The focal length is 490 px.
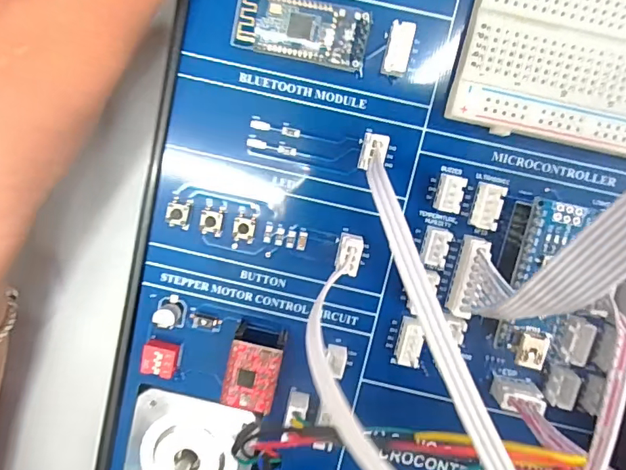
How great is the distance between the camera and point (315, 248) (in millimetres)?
152

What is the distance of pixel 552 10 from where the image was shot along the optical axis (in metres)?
0.129

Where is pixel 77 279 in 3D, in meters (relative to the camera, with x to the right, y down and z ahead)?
(-0.095, 0.018, 0.196)

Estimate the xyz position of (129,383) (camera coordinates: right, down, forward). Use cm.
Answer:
(-6.0, 4.9, 16.0)

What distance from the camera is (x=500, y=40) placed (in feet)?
0.429

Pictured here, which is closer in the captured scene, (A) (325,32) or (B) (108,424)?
(A) (325,32)

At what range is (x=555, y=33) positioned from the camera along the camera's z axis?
0.130 metres

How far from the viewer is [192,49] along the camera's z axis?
142mm

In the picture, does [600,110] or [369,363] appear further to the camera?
[369,363]

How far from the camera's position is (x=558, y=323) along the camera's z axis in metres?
0.138

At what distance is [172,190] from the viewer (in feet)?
0.491

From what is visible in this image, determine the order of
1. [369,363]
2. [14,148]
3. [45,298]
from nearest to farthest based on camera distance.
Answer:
[14,148]
[369,363]
[45,298]

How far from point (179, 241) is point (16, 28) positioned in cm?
7.0

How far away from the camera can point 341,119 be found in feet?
0.475

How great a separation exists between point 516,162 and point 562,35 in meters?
0.035

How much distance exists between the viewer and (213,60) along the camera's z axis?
14.3 cm

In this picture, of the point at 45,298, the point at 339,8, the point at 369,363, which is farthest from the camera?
the point at 45,298

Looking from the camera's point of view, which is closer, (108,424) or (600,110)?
(600,110)

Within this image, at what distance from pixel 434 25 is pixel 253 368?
11.2cm

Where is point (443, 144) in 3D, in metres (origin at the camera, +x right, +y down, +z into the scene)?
(0.038, -0.027, 0.145)

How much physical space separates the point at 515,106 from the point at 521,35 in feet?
0.060

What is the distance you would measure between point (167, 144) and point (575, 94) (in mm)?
116

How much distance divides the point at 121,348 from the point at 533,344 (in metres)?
0.125
